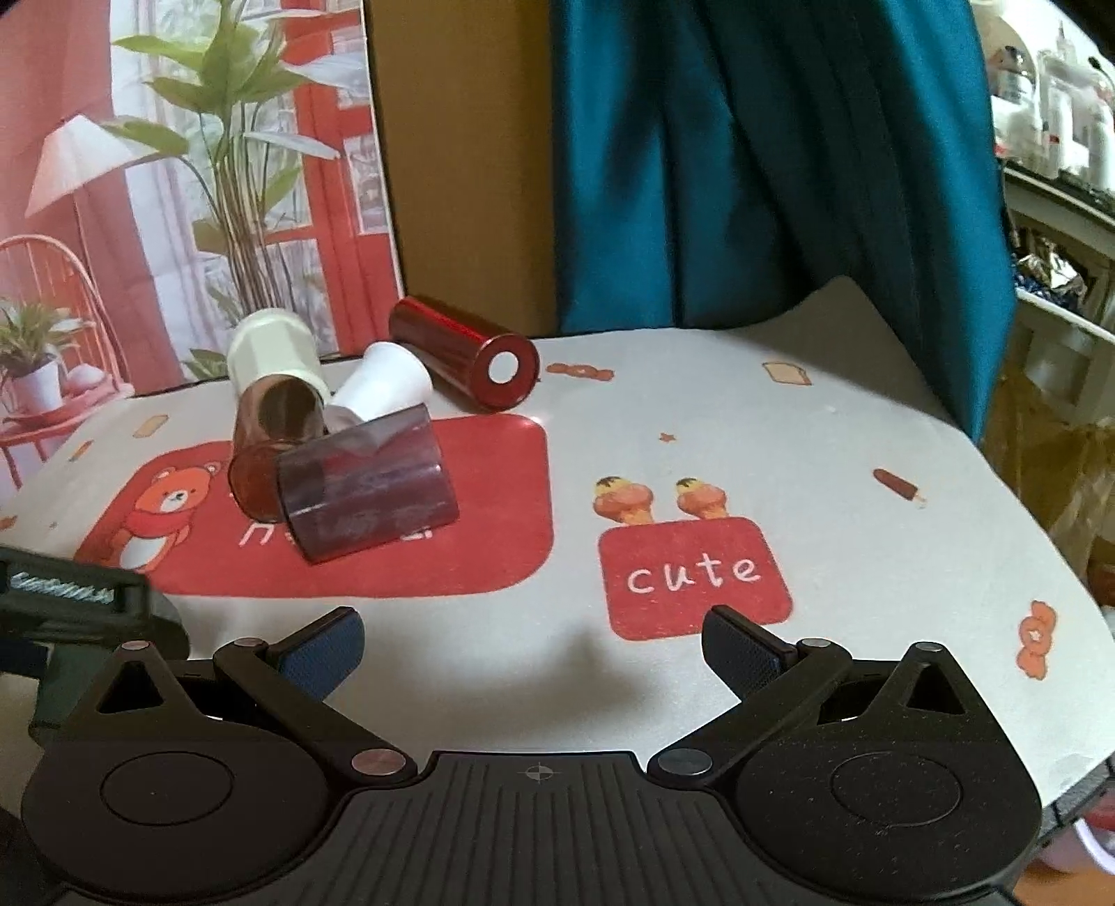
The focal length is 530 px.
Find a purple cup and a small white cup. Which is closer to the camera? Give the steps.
Purple cup: pixel (368, 480), depth ≈ 26.7 cm
Small white cup: pixel (383, 387), depth ≈ 35.9 cm
Depths: 26.7 < 35.9
Closer to the camera: purple cup
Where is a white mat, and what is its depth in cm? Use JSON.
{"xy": [836, 433], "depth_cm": 34.7}
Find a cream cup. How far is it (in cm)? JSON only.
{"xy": [272, 344], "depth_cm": 38.0}
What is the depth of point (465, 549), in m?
0.289
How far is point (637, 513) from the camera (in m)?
0.300
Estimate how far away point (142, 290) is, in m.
0.600
